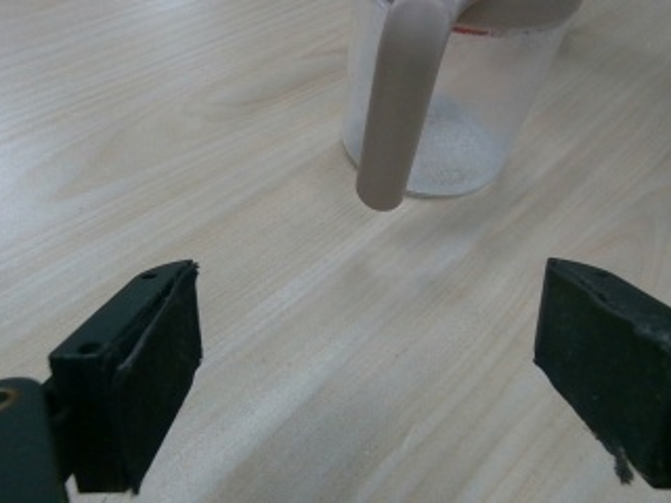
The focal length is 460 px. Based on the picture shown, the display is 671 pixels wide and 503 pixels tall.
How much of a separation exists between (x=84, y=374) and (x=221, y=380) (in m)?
0.087

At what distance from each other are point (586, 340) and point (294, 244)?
11.9 cm

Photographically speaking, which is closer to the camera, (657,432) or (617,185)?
(657,432)

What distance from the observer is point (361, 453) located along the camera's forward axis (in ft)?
0.437

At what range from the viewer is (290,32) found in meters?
0.292

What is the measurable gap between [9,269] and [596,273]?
0.186 meters

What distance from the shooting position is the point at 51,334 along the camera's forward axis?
0.149 metres

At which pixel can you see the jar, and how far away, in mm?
(456, 116), 168 mm

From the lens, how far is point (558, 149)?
0.762 feet

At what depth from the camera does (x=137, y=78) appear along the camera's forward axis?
247 mm

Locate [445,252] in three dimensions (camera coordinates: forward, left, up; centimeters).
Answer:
(18.4, -4.4, 0.0)

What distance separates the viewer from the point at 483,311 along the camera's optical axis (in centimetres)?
16.8

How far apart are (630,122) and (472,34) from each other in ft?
0.534

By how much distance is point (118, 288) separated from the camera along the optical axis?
163mm

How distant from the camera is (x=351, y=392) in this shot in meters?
0.145

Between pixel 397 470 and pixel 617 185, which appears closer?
pixel 397 470

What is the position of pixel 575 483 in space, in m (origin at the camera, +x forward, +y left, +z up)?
(0.132, -0.070, -0.068)

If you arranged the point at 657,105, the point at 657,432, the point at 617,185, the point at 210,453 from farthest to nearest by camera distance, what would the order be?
the point at 657,105
the point at 617,185
the point at 210,453
the point at 657,432
